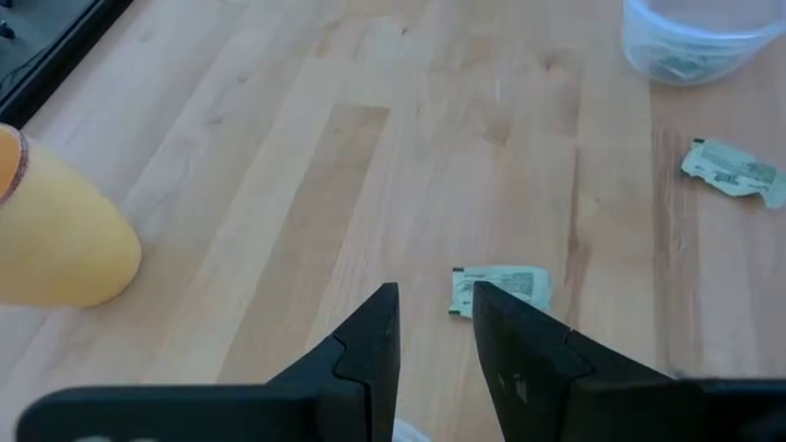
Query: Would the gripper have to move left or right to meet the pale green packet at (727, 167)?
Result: Right.
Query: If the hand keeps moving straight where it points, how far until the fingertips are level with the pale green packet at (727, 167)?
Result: 146 millimeters.
